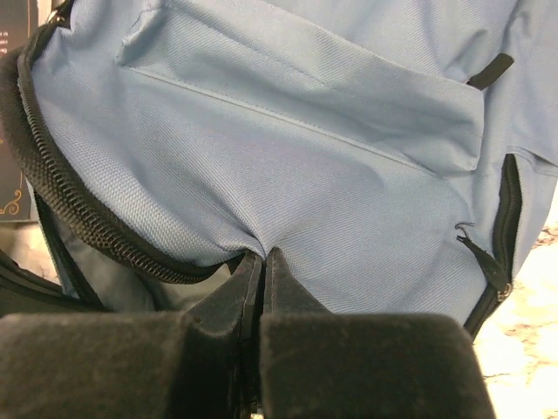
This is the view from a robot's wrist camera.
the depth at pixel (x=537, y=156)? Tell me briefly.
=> Looking through the camera, pixel (x=537, y=156) is about 23.6 cm away.
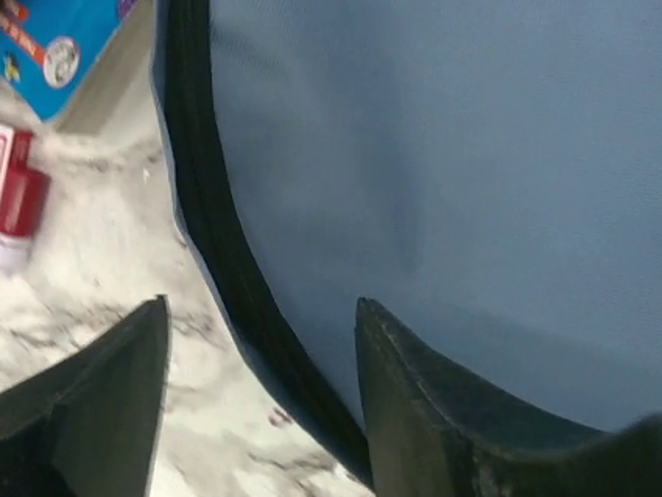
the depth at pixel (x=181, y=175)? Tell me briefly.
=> Looking through the camera, pixel (x=181, y=175) is about 17.5 cm away.
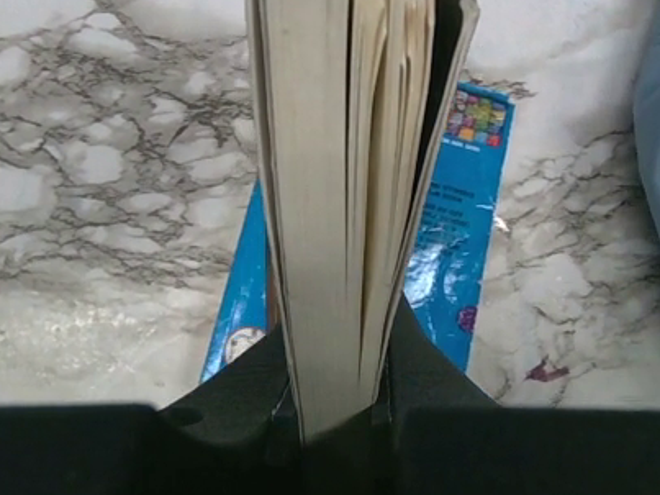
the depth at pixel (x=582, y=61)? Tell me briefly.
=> Looking through the camera, pixel (x=582, y=61) is about 39.8 cm away.
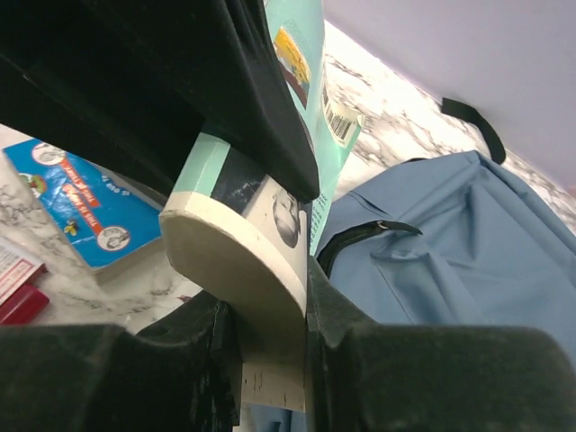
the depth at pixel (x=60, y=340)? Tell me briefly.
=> Looking through the camera, pixel (x=60, y=340) is about 3.3 cm away.
